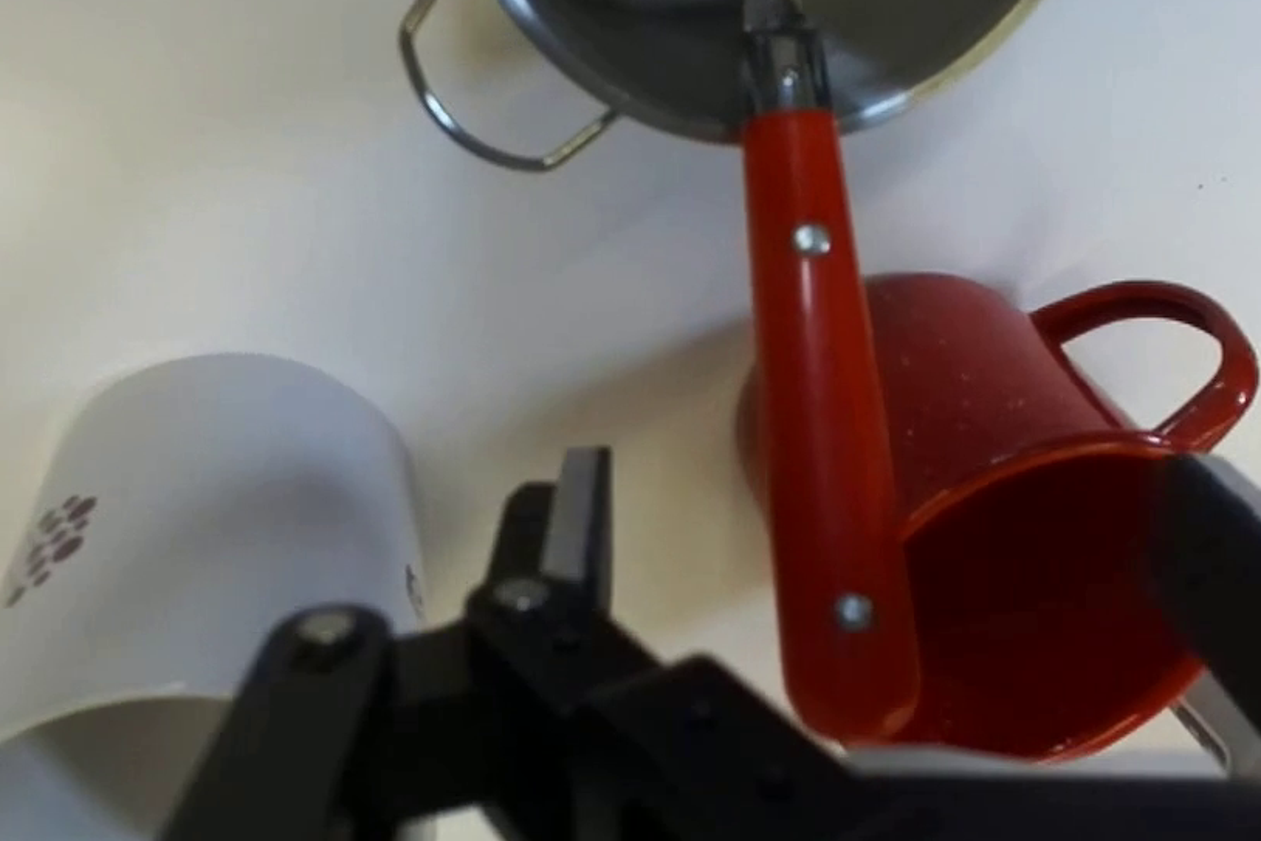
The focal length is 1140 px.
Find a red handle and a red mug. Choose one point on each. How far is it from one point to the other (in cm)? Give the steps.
Red handle: at (834, 507), depth ≈ 13.8 cm
Red mug: at (1055, 657), depth ≈ 25.6 cm
Difference in the image plane ≈ 8.2 cm
Depth difference = 25.6 − 13.8 = 11.8 cm
Total distance = √(difference in the image plane² + depth difference²) = √(8.2² + 11.8²) = 14.4 cm
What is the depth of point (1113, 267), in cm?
27.9
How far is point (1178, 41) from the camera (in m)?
0.251
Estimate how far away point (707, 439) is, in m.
0.281
